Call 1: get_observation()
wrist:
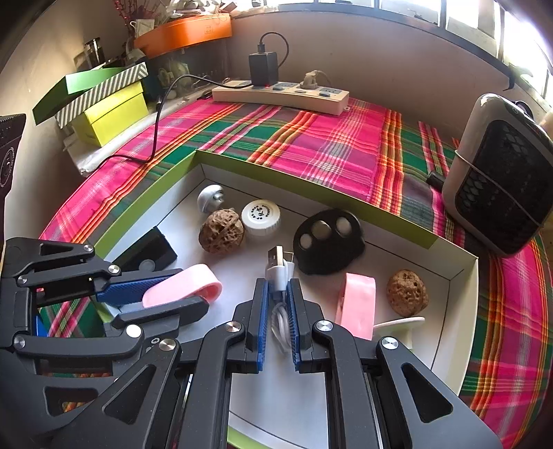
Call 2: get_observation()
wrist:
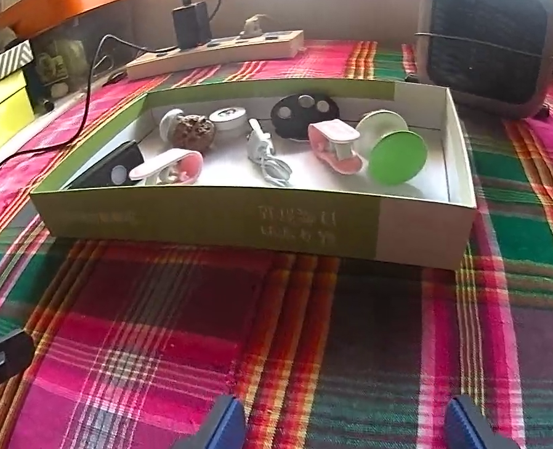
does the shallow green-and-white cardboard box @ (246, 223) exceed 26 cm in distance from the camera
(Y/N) N
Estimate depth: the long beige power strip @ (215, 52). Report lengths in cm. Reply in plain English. Looks like 47.8 cm.
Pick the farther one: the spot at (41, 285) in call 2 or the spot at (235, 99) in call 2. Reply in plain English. It would be the spot at (235, 99) in call 2.
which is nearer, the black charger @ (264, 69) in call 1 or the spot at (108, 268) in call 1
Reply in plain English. Pretty sure it's the spot at (108, 268) in call 1.
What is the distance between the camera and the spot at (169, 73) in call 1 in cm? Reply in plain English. 38.1 cm, roughly.
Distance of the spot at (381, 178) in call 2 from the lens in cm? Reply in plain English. It's about 20.3 cm away.
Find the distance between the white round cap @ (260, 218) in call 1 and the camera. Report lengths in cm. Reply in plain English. 14.1 cm, roughly.
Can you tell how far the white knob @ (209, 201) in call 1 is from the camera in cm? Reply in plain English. It's 15.2 cm away.
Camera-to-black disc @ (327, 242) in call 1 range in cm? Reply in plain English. I'd say 12.5 cm.
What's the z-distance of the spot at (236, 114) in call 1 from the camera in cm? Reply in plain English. About 30.5 cm.
